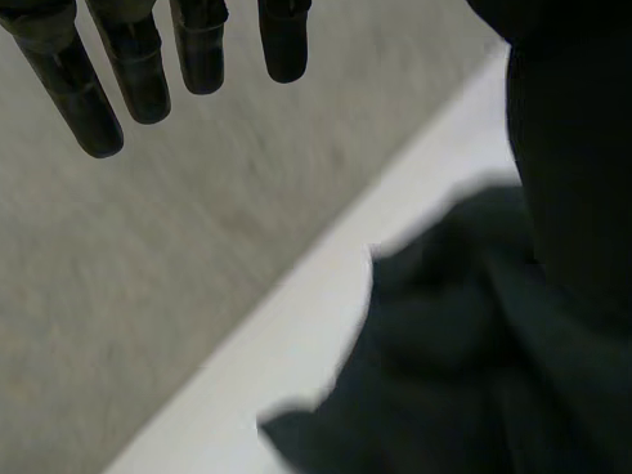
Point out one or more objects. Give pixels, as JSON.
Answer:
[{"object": "dark cloth", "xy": [505, 420]}]

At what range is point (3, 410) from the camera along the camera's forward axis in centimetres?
57.0

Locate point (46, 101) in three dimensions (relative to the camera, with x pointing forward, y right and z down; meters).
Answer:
(0.604, -0.323, -0.163)

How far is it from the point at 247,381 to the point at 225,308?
0.582 ft

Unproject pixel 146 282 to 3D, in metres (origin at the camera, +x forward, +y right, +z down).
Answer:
(0.647, -0.221, 0.060)

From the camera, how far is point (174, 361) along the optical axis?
2.162 ft

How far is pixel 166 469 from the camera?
49.6 cm

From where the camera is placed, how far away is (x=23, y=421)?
0.579 meters

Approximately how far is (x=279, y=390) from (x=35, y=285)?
339 mm

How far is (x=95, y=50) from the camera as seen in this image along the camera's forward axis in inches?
24.70

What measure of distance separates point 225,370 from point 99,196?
26.8 cm

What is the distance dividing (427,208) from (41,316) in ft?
1.552

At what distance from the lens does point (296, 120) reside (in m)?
0.747

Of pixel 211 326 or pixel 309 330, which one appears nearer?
pixel 309 330

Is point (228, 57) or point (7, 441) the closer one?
point (7, 441)

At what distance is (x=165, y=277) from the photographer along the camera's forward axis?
65.8 centimetres

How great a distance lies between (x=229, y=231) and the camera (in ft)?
2.291
